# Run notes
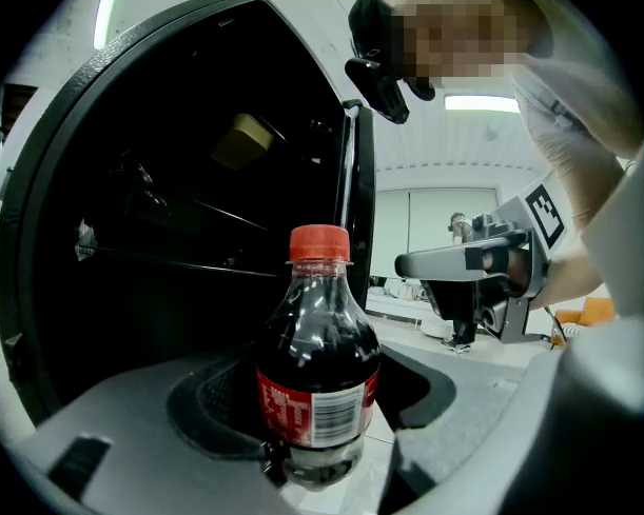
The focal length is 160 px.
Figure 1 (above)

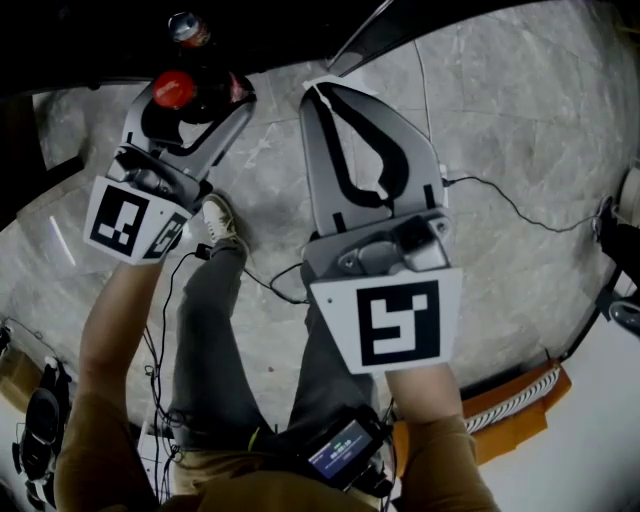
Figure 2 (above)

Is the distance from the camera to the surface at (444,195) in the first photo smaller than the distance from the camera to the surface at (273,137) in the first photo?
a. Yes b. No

b. No

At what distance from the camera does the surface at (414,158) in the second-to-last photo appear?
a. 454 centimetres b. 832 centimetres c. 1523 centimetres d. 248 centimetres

d. 248 centimetres

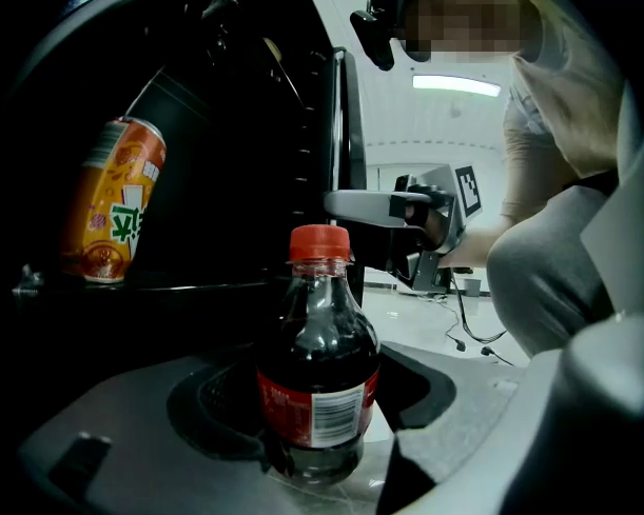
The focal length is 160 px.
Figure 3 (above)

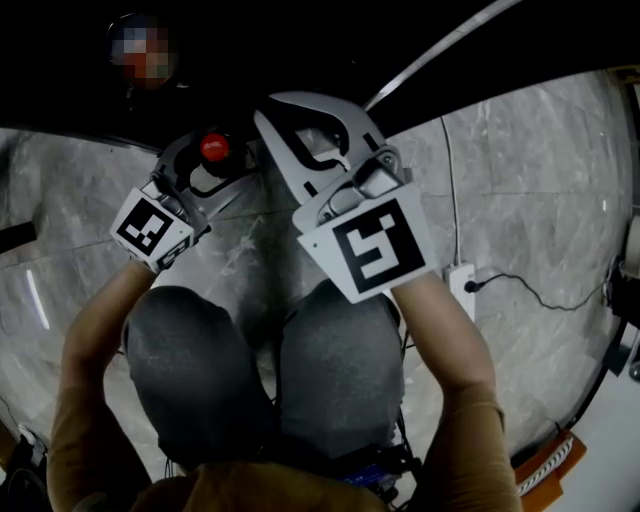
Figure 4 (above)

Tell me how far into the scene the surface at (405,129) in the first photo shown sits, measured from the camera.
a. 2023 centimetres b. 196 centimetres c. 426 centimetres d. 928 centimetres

b. 196 centimetres

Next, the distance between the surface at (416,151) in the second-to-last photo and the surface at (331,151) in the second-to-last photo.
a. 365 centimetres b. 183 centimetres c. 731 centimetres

a. 365 centimetres

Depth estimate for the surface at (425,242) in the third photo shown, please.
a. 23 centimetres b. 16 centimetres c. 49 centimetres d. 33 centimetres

b. 16 centimetres

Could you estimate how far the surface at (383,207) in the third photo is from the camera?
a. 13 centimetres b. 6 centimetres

a. 13 centimetres

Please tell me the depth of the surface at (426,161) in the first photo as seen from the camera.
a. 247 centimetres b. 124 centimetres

a. 247 centimetres

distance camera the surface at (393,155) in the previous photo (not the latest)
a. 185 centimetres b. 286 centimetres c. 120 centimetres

b. 286 centimetres

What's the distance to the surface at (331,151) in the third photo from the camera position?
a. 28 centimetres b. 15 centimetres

a. 28 centimetres

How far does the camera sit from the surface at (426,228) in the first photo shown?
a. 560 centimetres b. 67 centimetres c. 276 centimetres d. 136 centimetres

c. 276 centimetres

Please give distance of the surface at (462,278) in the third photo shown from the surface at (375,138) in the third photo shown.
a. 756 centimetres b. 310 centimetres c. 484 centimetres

b. 310 centimetres

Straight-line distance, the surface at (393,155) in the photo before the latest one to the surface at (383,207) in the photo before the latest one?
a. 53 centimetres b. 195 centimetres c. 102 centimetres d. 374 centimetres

d. 374 centimetres

